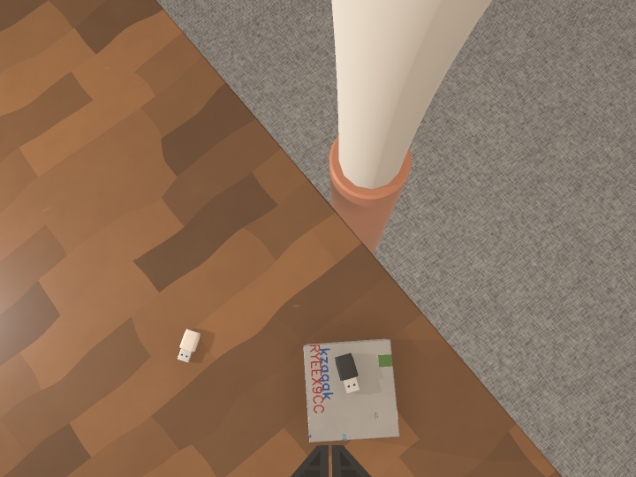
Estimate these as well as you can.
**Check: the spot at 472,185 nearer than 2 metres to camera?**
yes

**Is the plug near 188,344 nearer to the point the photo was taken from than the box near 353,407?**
no

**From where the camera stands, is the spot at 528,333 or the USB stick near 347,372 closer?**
USB stick near 347,372

